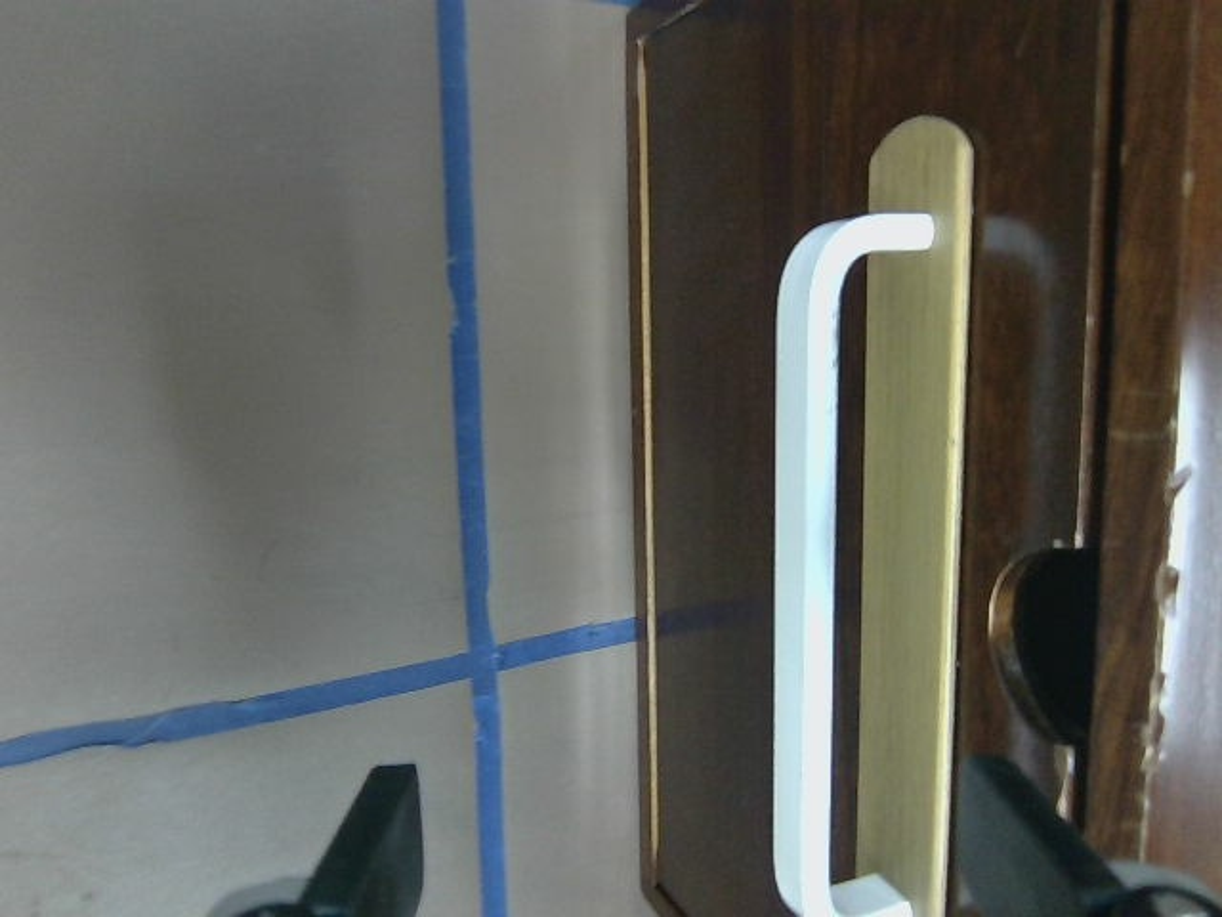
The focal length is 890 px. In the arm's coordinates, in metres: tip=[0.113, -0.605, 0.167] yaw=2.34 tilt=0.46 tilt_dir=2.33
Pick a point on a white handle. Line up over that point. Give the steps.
White handle: pixel (812, 575)
Going straight down, the gripper lands at: (438, 575)
Offset right in the picture ≈ 0.041 m
Offset up in the picture ≈ 0.028 m
Picture right, in the arm's axes = (cos(yaw), sin(yaw)) = (cos(2.34), sin(2.34)) = (-0.696, 0.718)
Picture up, in the arm's axes = (-sin(yaw), cos(yaw)) = (-0.718, -0.696)
Move = offset right × picture right + offset up × picture up = 0.041 × (-0.696, 0.718) + 0.028 × (-0.718, -0.696) = (-0.049, 0.010) m
Target = tip + move = (0.113, -0.605) + (-0.049, 0.010) = (0.064, -0.595) m
Distance to move = √((-0.049)² + 0.010²) = 0.050 m
Lined up already (within 0.02 m)? 0.050 ≥ 0.02, so no
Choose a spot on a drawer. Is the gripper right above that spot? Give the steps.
Drawer: pixel (716, 480)
Going straight down, the gripper lands at: (438, 575)
Offset right in the picture ≈ 0.078 m
Offset up in the picture ≈ 0.035 m
Picture right, in the arm's axes = (cos(yaw), sin(yaw)) = (cos(2.34), sin(2.34)) = (-0.696, 0.718)
Picture up, in the arm's axes = (-sin(yaw), cos(yaw)) = (-0.718, -0.696)
Move = offset right × picture right + offset up × picture up = 0.078 × (-0.696, 0.718) + 0.035 × (-0.718, -0.696) = (-0.079, 0.032) m
Target = tip + move = (0.113, -0.605) + (-0.079, 0.032) = (0.034, -0.573) m
Distance to move = √((-0.079)² + 0.032²) = 0.085 m
Lined up (within 0.02 m)? 0.085 ≥ 0.02, so no
